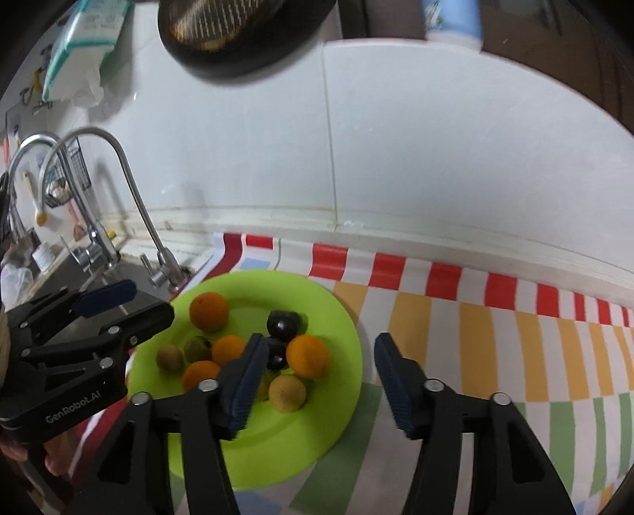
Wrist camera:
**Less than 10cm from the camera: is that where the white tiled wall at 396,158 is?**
nope

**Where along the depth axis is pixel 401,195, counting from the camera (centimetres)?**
23cm

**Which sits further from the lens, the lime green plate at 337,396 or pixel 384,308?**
pixel 384,308

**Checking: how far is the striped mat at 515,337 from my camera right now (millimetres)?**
182mm

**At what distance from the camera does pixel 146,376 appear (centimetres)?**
17cm

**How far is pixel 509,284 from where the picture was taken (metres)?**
0.22m

